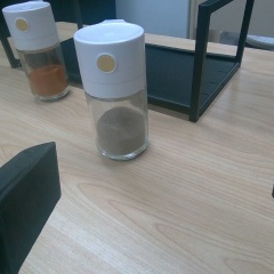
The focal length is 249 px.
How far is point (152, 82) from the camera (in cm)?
42.3
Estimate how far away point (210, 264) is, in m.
0.191
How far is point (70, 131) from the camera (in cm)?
33.6
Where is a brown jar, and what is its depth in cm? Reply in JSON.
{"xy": [117, 86], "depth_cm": 22.1}
